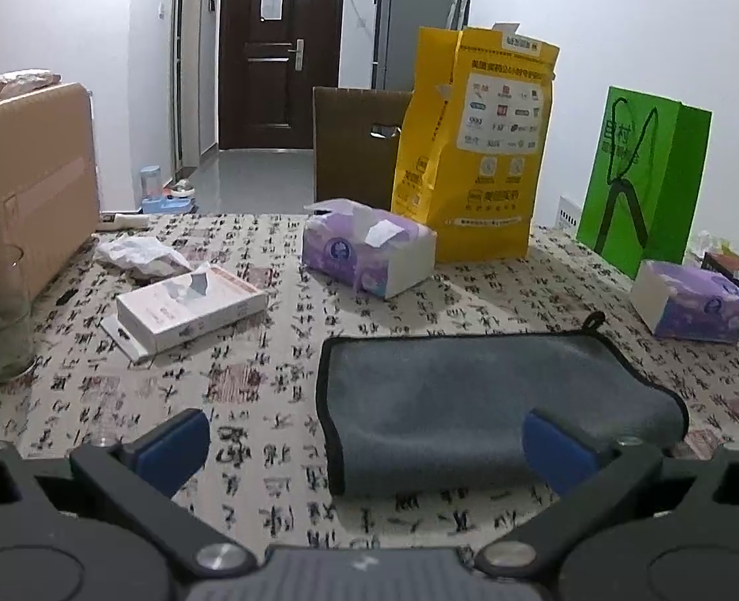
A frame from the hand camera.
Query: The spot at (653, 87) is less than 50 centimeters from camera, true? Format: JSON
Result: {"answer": false}
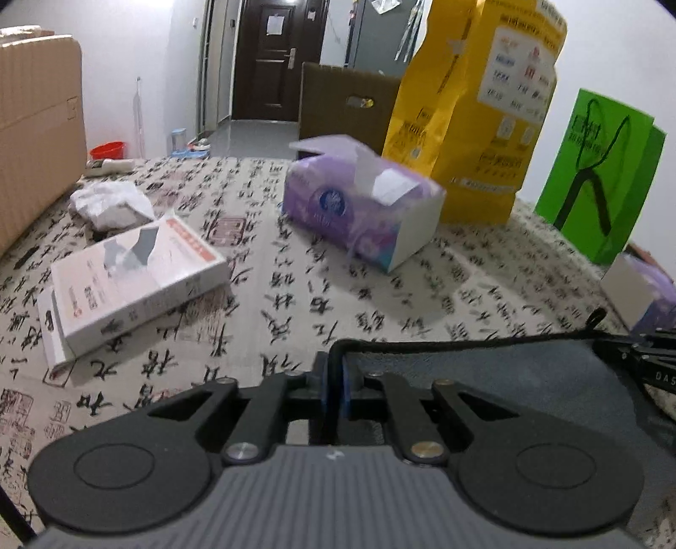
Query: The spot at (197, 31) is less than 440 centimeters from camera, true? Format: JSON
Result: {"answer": true}
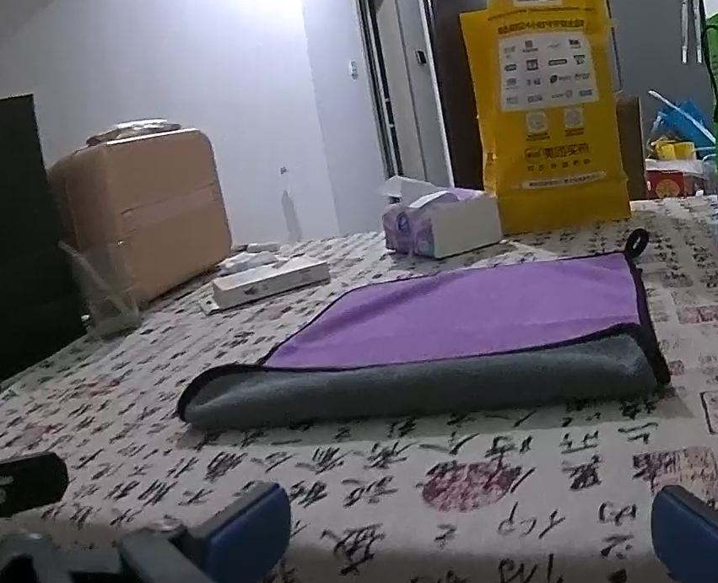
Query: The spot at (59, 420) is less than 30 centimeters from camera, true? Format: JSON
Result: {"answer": false}
